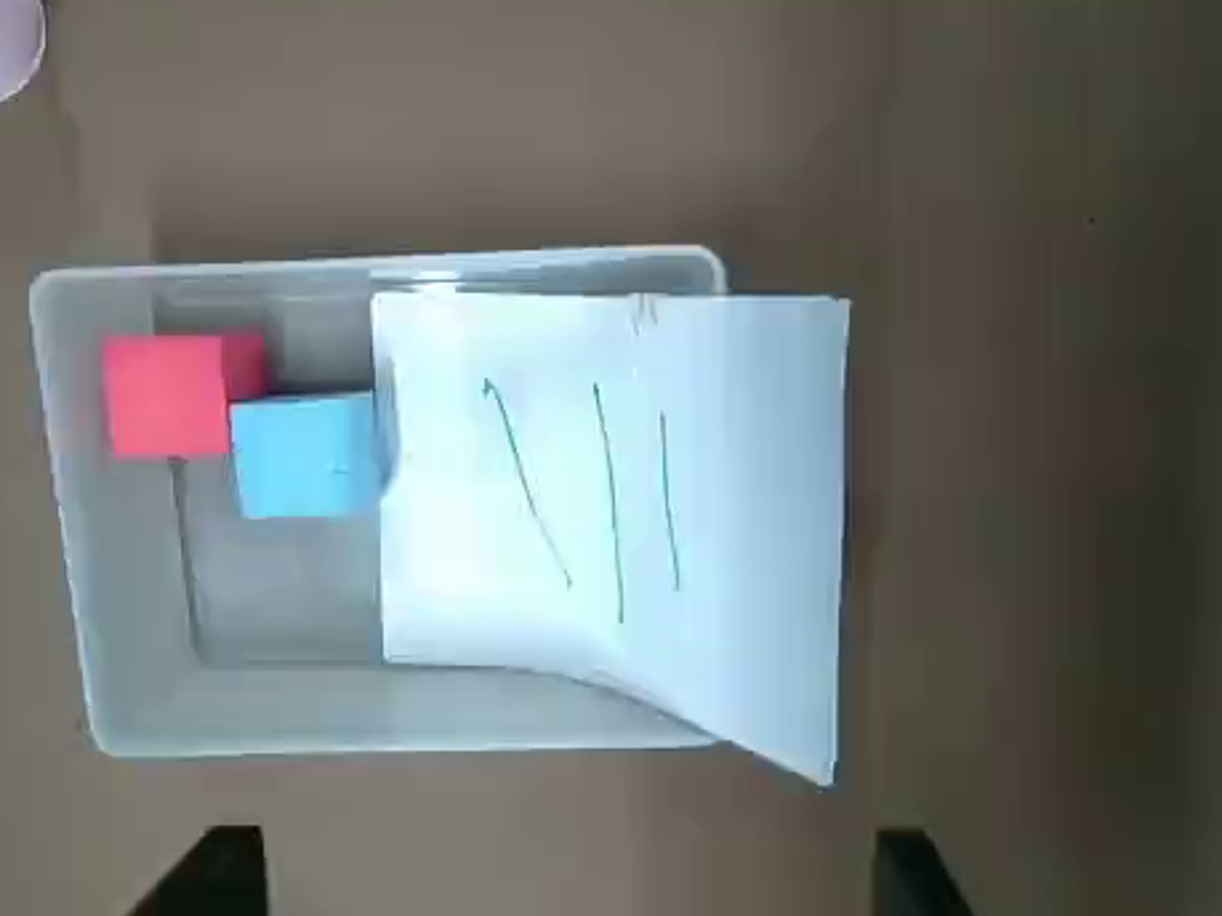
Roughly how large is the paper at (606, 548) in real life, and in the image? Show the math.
Real size ≈ 21.5 cm
Opposite edges: (604, 684), (611, 298)
Apparent size = √((611 - 604)² + (684 - 298)²) = 386 px
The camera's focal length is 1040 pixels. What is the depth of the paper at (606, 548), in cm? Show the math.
Depth = focal length · real size / apparent size = 1040 · 21.5 / 386 = 57.9 cm
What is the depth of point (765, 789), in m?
0.623
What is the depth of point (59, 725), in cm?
62.2
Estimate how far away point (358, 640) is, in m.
0.609
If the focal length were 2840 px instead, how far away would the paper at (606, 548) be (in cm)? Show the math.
Depth = focal length · real size / apparent size = 2840 · 21.5 / 386 = 158.2 cm
